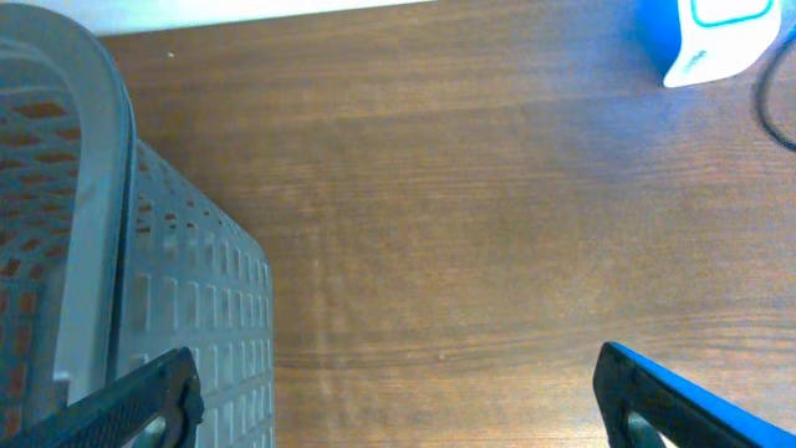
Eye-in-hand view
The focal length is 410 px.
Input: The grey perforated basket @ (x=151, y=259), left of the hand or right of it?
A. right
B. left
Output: B. left
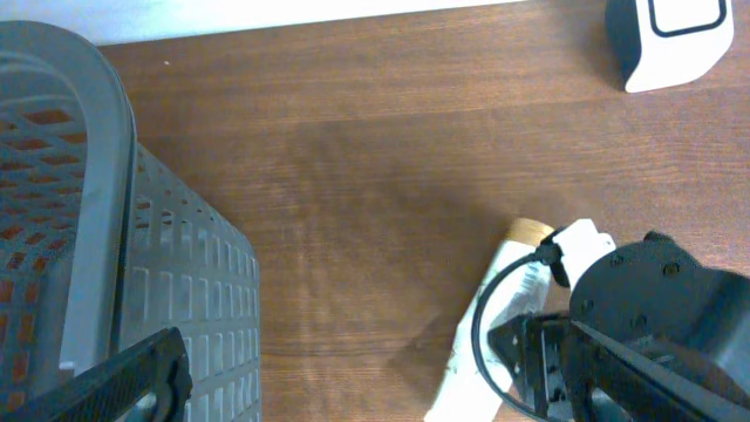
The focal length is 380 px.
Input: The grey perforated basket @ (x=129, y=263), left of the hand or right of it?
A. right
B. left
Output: B. left
